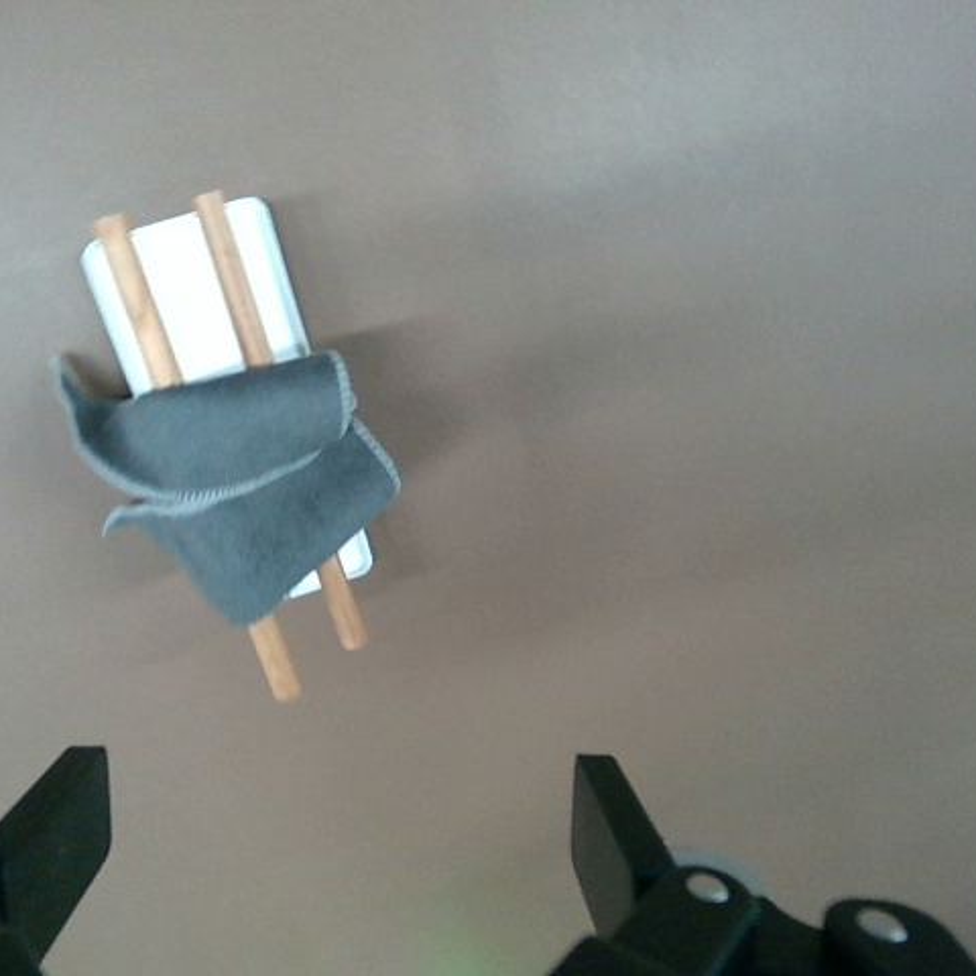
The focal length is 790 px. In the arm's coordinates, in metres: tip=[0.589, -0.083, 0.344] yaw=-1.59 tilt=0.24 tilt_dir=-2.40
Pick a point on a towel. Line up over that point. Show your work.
Towel: pixel (253, 468)
Going straight down, the gripper lands at: (294, 510)
Error right in the picture ≈ -0.018 m
Error up in the picture ≈ 0.022 m
Picture right, in the arm's axes = (cos(yaw), sin(yaw)) = (cos(-1.59), sin(-1.59)) = (-0.019, -1.000)
Picture up, in the arm's axes = (-sin(yaw), cos(yaw)) = (1.000, -0.019)
Move = error right × picture right + error up × picture up = -0.018 × (-0.019, -1.000) + 0.022 × (1.000, -0.019) = (0.022, 0.018) m
Goal = tip + move = (0.589, -0.083) + (0.022, 0.018) = (0.611, -0.065) m
Length of the move = √(0.022² + 0.018²) = 0.028 m
Already lined up (within 0.02 m)? 0.028 ≥ 0.02, so no
